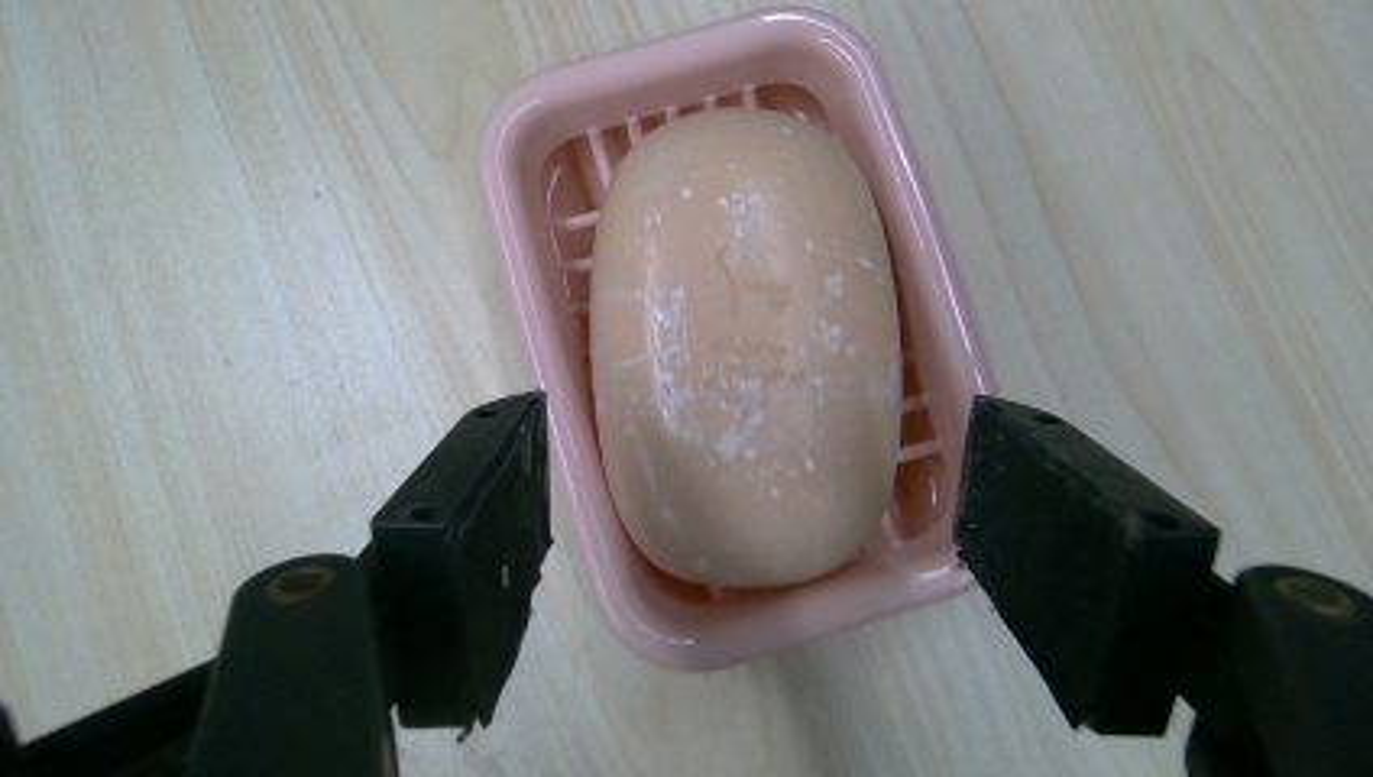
Express, in the camera's frame, the shift needed to bring the tan oval soap at 746,338 to the location of the pink soap dish at 778,59: left/right, up/down, forward/back. [cm]
Right 0.9 cm / up 5.9 cm / forward 2.1 cm.
Is the tan oval soap narrow enough for gripper fingers that max out at 4 cm?
No.
